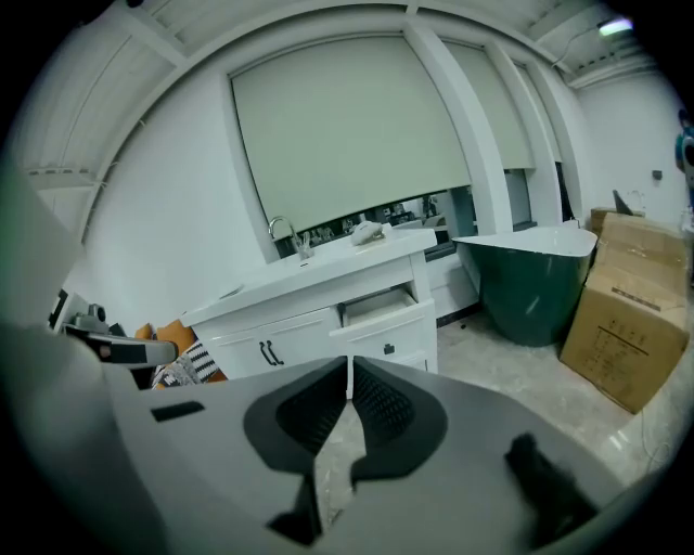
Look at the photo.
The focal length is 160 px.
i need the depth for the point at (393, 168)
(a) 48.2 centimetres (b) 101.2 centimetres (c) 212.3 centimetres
(b)

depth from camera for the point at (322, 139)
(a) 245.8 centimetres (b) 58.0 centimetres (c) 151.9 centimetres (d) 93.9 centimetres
(d)

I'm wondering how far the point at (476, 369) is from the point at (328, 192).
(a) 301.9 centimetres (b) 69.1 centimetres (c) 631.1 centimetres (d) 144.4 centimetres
(d)

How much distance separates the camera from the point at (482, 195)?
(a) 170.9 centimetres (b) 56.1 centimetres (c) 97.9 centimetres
(c)

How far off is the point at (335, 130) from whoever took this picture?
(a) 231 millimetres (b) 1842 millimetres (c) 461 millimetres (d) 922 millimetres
(d)

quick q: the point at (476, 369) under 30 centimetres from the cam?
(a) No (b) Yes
(a)

